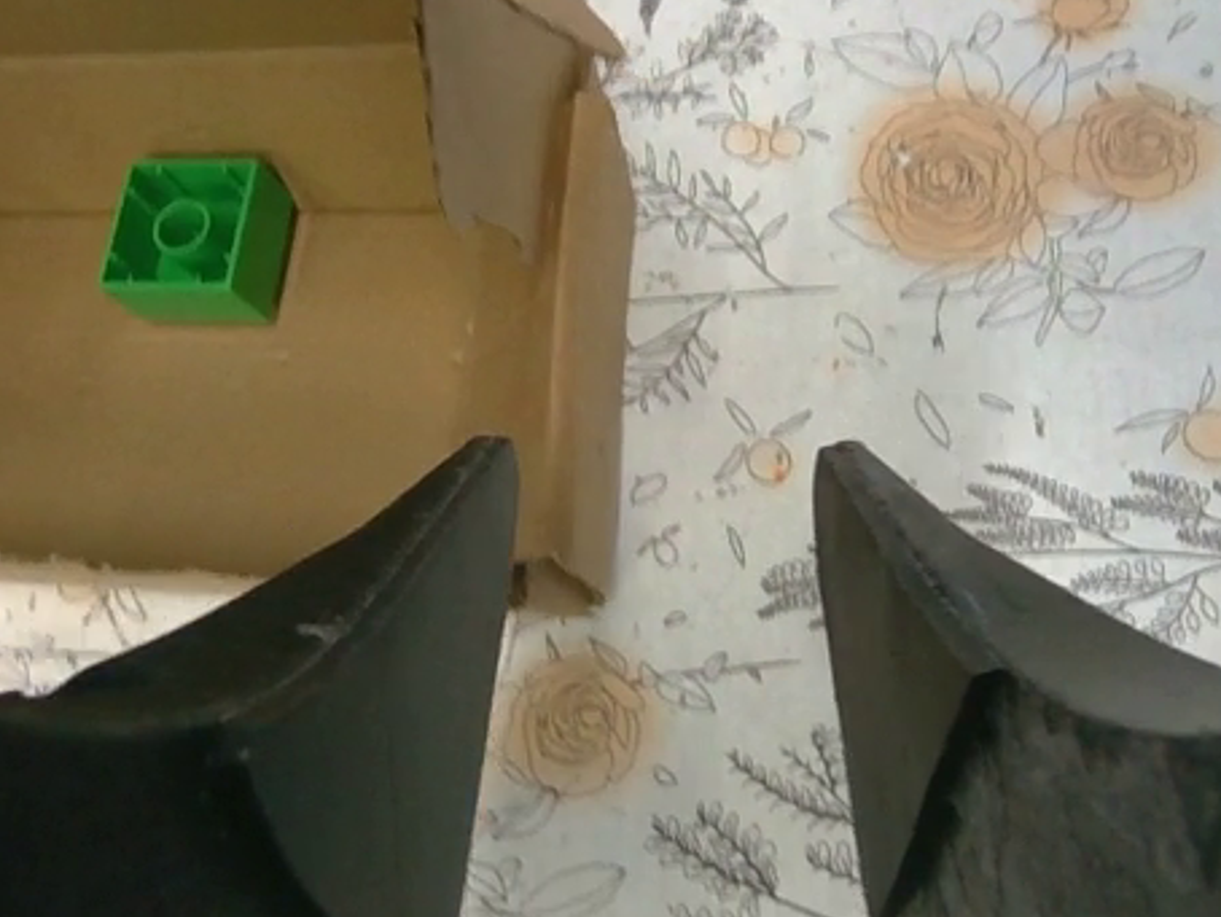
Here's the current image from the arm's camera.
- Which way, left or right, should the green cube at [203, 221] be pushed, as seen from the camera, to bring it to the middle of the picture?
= right
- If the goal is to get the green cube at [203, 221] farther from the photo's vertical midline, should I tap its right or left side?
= right
